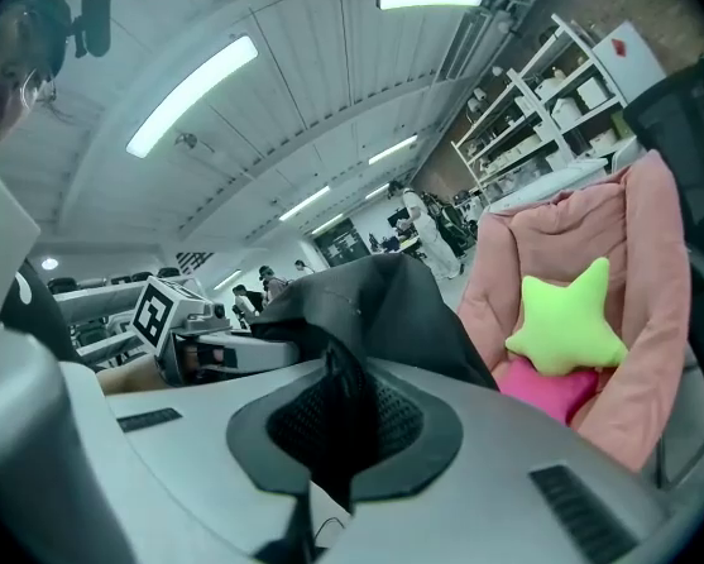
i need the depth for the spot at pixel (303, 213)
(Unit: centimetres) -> 456.1 centimetres
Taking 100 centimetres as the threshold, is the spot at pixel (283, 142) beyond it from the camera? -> yes
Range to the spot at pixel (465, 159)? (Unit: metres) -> 3.185 metres
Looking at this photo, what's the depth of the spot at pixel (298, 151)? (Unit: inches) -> 93.9 inches
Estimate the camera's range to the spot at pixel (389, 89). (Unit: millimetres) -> 2077 millimetres
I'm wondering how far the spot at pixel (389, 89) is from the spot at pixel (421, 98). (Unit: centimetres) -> 93.3 centimetres
